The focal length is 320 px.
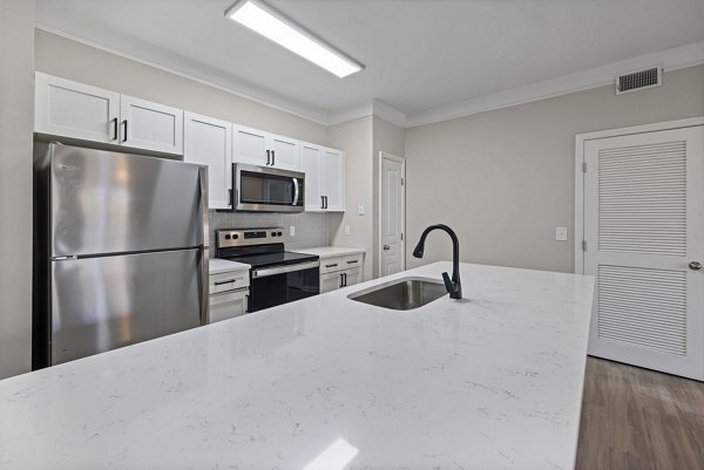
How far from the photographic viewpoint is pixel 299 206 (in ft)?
10.9

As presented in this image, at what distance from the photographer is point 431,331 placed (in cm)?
105

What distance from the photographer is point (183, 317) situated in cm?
207

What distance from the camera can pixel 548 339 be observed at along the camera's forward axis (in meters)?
0.99

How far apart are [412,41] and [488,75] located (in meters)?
0.99

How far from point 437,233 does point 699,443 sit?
2.60 meters

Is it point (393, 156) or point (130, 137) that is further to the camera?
point (393, 156)

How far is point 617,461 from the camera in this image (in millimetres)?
1717

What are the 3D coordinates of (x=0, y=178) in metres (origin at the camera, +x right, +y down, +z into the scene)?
(-1.68, -0.27, 1.53)

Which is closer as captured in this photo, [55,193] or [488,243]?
[55,193]

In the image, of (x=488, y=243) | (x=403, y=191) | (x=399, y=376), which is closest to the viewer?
(x=399, y=376)

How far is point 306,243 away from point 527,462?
3.52m

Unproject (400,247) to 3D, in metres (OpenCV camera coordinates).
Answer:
(0.64, 0.17, 4.19)

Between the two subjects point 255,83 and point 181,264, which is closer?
point 181,264

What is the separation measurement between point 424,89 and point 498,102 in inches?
32.0

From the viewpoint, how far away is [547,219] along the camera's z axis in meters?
3.18

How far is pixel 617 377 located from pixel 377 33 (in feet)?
10.9

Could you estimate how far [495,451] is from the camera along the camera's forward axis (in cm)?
51

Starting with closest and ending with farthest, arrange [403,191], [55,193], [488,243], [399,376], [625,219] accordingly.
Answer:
[399,376], [55,193], [625,219], [488,243], [403,191]

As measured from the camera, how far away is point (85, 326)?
169cm

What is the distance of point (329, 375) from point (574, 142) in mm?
3352

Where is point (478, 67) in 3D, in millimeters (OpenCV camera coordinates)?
(1126, -1498, 2859)

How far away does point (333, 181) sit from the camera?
3832 millimetres
